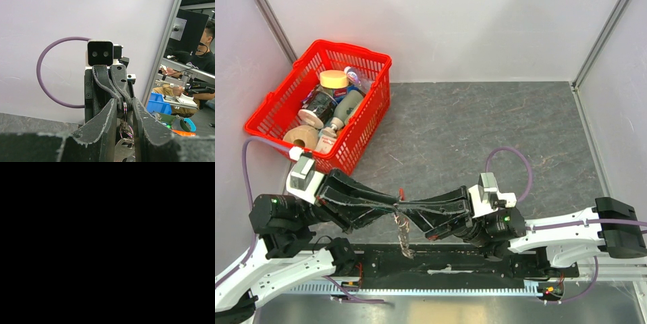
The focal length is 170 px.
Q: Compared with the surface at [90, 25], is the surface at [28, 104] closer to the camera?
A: no
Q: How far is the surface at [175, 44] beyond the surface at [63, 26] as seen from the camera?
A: about 15.5 centimetres
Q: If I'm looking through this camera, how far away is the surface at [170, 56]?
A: about 98.2 centimetres
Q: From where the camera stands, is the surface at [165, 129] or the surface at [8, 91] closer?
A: the surface at [165, 129]
